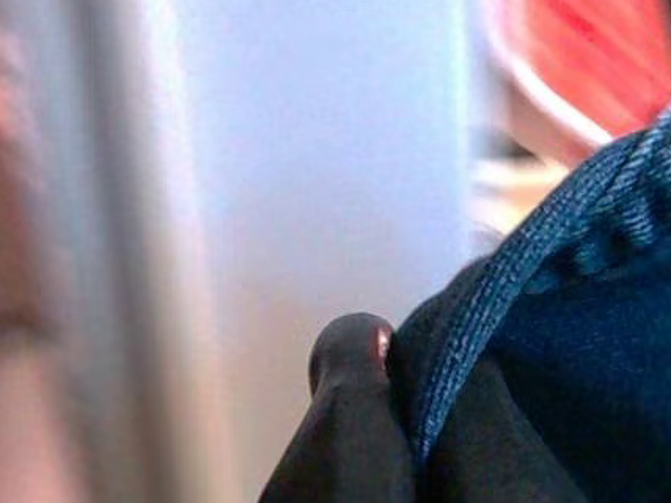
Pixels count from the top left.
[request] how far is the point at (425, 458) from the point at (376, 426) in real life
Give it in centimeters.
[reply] 0.6 centimeters
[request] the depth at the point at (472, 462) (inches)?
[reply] 2.3 inches
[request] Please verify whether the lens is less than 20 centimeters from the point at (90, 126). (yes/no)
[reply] no
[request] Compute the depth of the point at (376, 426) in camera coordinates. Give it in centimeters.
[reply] 6.3 centimeters
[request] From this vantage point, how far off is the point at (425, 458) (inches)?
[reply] 2.5 inches
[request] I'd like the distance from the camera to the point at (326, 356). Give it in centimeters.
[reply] 7.8 centimeters
